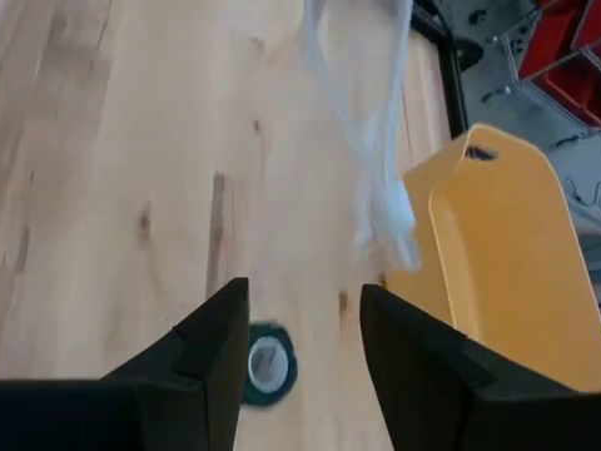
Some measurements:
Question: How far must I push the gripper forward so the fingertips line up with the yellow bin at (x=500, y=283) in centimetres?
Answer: 30.9 cm

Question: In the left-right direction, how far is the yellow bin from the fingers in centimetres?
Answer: 24.8 cm to the right

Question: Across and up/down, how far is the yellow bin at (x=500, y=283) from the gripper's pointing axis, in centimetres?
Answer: 24.8 cm to the right and 16.4 cm down

